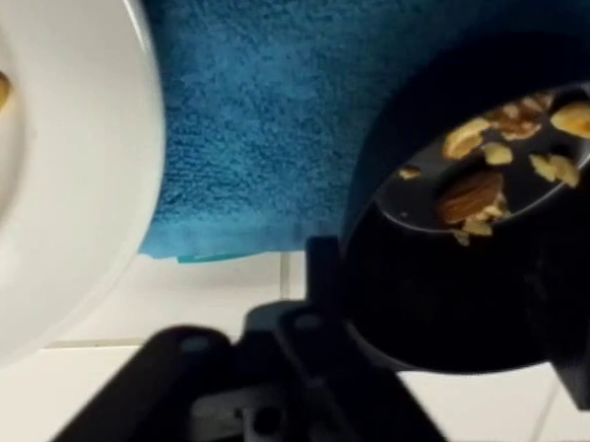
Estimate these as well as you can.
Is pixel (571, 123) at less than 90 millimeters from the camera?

Nope.

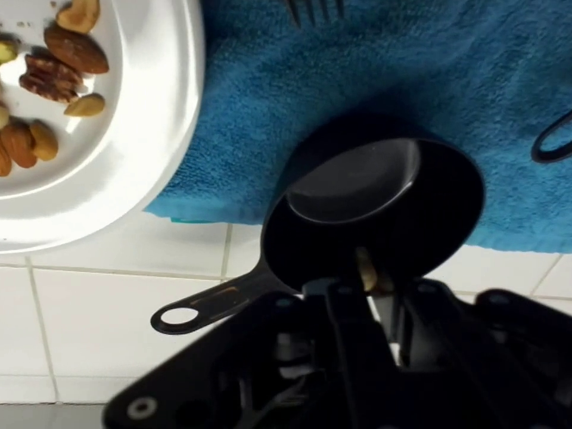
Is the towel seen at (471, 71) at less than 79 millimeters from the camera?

Nope.

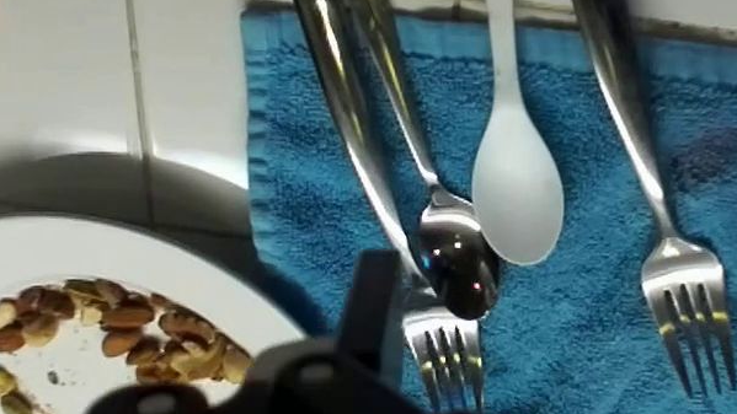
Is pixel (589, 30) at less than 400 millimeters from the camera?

Yep.

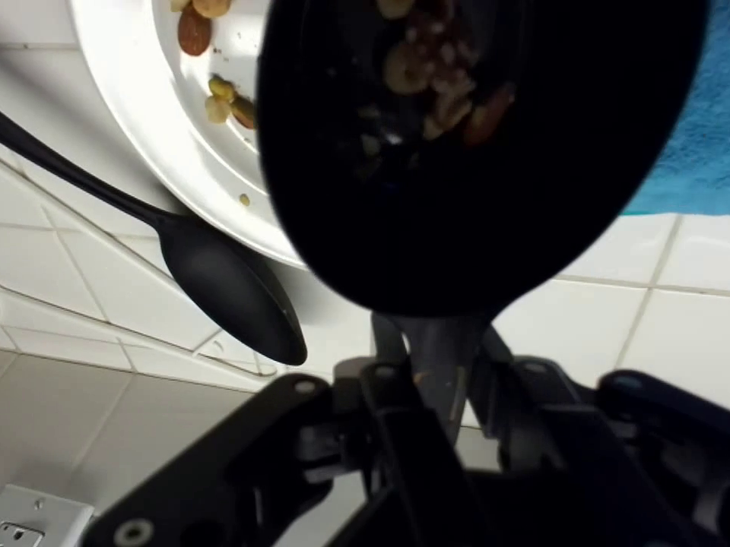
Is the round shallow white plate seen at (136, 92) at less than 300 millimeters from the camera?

Yep.

